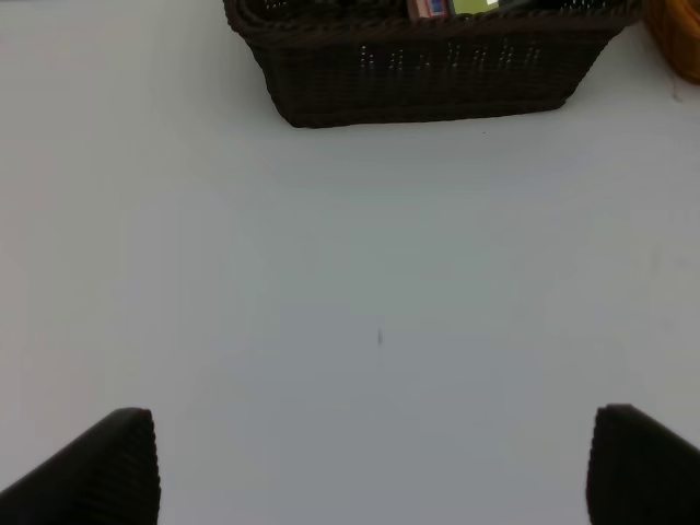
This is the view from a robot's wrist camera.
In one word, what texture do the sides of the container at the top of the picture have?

Woven

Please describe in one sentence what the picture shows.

A dark brown basket holding some items rests on a pale surface, with part of an orange-brown object at the upper right and two dark gripper fingers at the lower corners.

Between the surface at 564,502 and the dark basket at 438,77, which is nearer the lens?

The closer one is the surface at 564,502.

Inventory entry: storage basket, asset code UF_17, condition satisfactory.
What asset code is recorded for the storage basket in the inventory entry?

UF_17

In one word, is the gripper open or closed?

Open

